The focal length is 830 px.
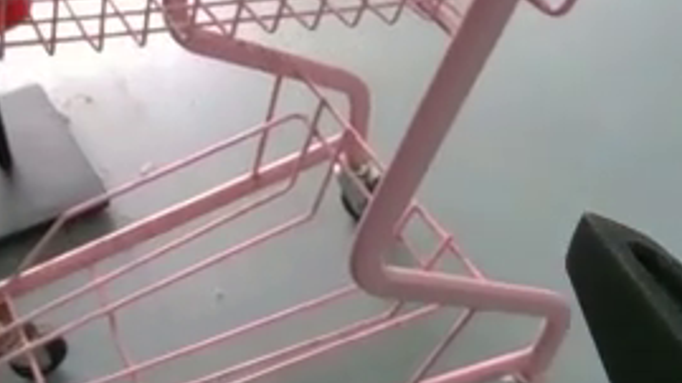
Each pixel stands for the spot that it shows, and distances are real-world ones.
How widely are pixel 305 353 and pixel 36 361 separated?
32.8cm

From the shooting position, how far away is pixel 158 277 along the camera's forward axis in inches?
43.53

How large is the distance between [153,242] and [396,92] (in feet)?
1.858

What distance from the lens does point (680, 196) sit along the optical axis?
1.404 meters

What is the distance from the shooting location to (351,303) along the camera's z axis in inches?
43.89

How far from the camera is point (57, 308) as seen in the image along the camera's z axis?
3.395ft

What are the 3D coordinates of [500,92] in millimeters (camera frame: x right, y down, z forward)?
(260, -163, 1510)

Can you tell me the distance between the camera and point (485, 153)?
1.401 m

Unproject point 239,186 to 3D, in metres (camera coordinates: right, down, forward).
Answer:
(-0.136, -0.006, 1.101)

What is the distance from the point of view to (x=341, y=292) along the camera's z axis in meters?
1.115

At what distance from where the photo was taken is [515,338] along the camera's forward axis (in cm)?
111.8

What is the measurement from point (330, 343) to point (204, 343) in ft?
0.518

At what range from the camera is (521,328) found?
44.48 inches

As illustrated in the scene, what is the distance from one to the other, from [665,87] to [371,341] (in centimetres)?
80.0

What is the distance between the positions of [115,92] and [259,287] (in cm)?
51.8

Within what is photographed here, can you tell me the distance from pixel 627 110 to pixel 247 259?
0.743m

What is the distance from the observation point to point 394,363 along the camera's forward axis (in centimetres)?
106.4

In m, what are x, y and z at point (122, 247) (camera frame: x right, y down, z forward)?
(-0.279, 0.071, 1.035)
